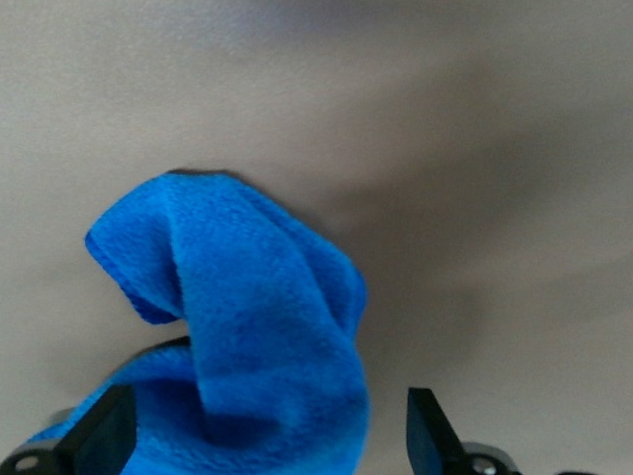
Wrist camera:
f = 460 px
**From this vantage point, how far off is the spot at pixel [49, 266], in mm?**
181 mm

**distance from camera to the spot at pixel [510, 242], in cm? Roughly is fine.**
16 cm

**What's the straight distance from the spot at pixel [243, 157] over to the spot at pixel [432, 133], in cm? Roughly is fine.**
6 cm

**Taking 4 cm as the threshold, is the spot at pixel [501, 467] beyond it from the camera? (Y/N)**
Y

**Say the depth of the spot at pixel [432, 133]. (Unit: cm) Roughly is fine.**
15 cm

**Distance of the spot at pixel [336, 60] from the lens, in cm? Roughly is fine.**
14 cm

